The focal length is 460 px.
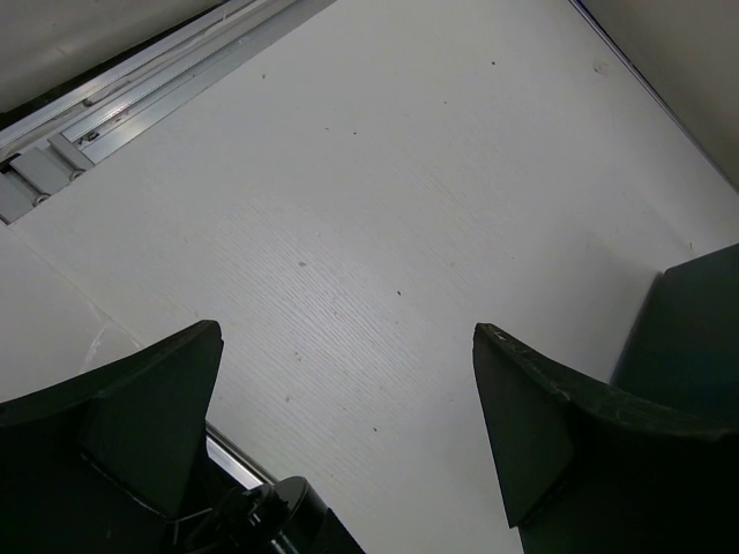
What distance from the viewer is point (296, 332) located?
13.56 inches

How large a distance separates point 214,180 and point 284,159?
0.062 meters

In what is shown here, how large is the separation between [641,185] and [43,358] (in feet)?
2.130

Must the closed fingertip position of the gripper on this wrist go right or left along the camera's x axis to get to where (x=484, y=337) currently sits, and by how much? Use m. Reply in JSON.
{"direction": "right", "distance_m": 0.043}

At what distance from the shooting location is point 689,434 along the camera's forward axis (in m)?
0.054

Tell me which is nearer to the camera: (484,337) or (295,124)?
(484,337)

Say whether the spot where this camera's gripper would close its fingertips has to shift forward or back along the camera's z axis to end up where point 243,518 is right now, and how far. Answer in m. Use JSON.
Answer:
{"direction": "forward", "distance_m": 0.037}

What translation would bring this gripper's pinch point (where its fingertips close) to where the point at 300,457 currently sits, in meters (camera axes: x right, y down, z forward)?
(-0.037, 0.109, 0.173)

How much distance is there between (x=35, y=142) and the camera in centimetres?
32.2

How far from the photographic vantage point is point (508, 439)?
0.373 ft

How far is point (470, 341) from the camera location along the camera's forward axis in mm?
406

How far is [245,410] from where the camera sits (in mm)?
316

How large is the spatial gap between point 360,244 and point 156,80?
21.1 centimetres

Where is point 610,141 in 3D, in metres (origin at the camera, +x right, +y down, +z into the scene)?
(0.316, -0.177, 0.569)

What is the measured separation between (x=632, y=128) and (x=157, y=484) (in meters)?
0.688

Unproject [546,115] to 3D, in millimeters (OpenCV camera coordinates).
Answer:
(219, -195, 531)

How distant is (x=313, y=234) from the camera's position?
1.218 feet

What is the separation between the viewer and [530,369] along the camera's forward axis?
10.0 centimetres

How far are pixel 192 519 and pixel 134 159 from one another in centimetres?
25.0

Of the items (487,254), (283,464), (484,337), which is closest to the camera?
(484,337)

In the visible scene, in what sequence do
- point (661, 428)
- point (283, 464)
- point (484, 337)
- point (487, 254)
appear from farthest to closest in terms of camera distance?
1. point (487, 254)
2. point (283, 464)
3. point (484, 337)
4. point (661, 428)

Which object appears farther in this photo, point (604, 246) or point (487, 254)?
point (604, 246)

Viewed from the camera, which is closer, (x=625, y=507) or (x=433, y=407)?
(x=625, y=507)

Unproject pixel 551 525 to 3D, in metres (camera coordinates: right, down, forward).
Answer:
(0.037, 0.048, 0.088)

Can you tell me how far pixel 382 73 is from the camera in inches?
17.55

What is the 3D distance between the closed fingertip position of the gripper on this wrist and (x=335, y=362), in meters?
0.207

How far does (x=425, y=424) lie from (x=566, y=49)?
20.37 inches
